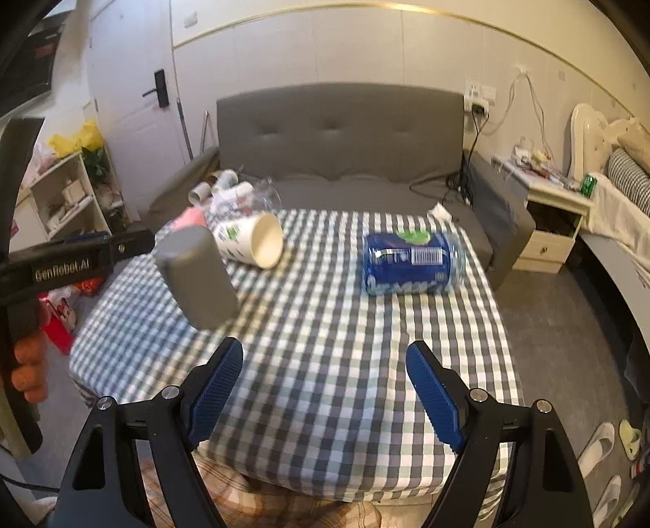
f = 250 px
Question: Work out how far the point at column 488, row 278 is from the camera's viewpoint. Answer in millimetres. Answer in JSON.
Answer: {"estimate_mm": 751}

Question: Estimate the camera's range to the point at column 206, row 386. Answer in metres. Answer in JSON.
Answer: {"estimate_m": 0.073}

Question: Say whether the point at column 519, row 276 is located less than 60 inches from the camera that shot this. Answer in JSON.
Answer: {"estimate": true}

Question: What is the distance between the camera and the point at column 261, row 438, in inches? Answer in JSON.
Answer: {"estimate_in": 6.7}

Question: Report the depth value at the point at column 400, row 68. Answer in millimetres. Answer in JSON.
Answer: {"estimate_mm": 862}

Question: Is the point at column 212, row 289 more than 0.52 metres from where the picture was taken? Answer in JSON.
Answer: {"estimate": false}

